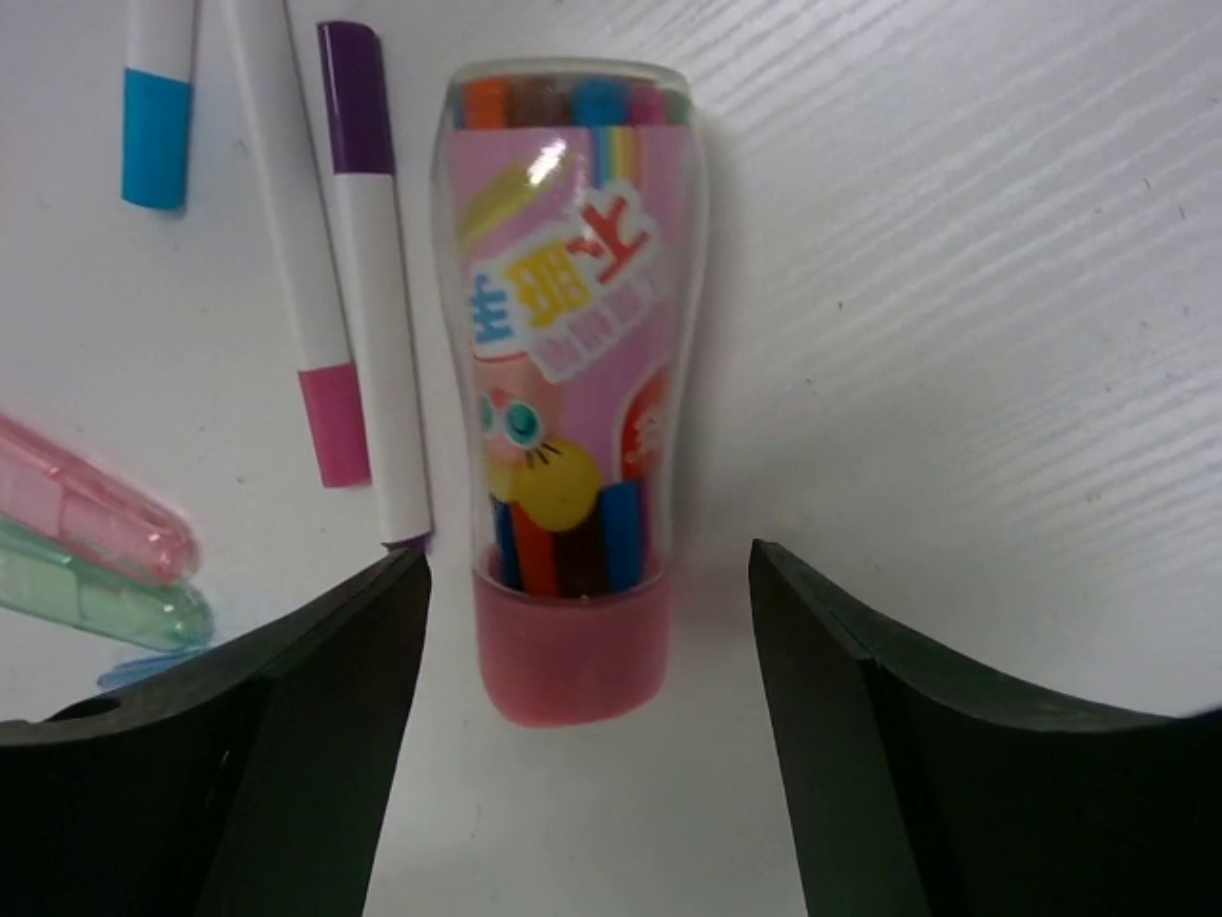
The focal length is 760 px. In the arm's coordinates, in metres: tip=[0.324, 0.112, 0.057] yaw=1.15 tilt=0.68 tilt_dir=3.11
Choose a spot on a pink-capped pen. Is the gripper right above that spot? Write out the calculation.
Pink-capped pen: pixel (52, 491)
Spot straight below the gripper: (588, 561)
Error right in the picture: about -0.168 m
Error up in the picture: about -0.004 m
Picture right, in the arm's axes = (cos(yaw), sin(yaw)) = (cos(1.15), sin(1.15)) = (0.408, 0.913)
Picture up, in the arm's axes = (-sin(yaw), cos(yaw)) = (-0.913, 0.408)
Move = error right * picture right + error up * picture up = -0.168 * (0.408, 0.913) + (-0.004) * (-0.913, 0.408) = (-0.065, -0.155) m
Target = tip + move = (0.324, 0.112) + (-0.065, -0.155) = (0.259, -0.043) m
Distance to move = sqrt((-0.065)^2 + (-0.155)^2) = 0.168 m
Lined up (within 0.02 m)? 0.168 >= 0.02, so no
